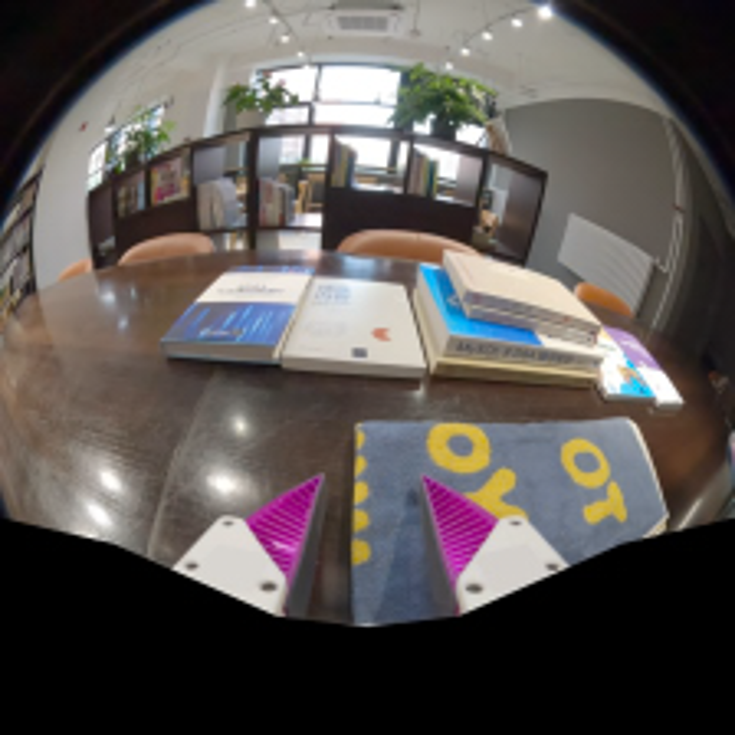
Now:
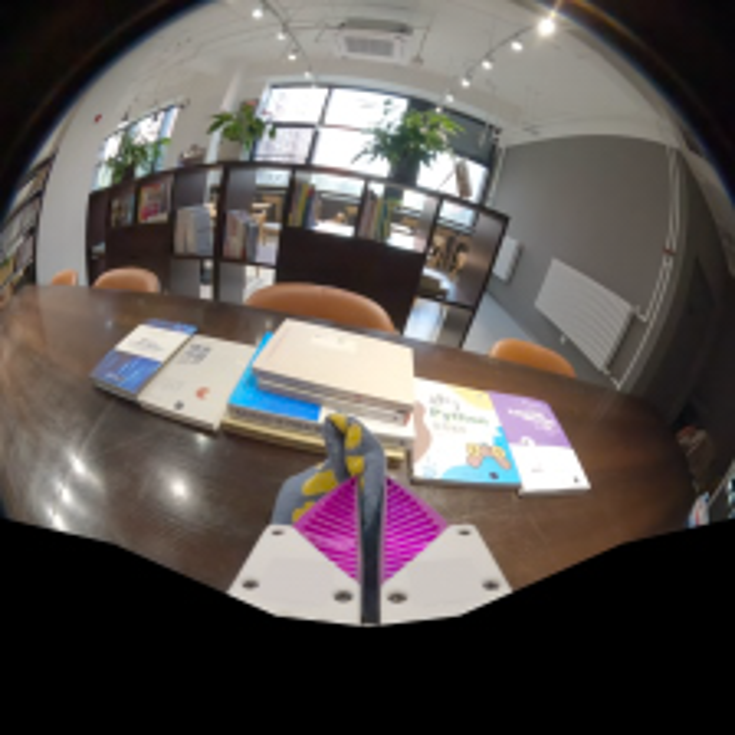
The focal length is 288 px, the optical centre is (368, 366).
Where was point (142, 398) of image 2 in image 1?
[288, 353]
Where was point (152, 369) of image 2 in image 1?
[286, 313]
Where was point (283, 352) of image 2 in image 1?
[480, 276]
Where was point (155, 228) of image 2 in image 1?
[175, 206]
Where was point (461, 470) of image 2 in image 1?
[626, 387]
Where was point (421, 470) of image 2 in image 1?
[609, 388]
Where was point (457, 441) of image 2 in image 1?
[611, 364]
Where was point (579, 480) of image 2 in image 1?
[677, 397]
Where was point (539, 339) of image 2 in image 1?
hidden
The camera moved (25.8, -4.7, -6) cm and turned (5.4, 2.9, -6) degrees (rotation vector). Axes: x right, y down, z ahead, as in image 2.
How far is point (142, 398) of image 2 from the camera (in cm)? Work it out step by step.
Same point in image 1: (288, 353)
Lens distortion: too large to triangulate
Estimated depth ≈ 34.5 cm
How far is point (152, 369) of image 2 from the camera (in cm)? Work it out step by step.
Same point in image 1: (286, 313)
Lens distortion: too large to triangulate
Estimated depth ≈ 38.5 cm
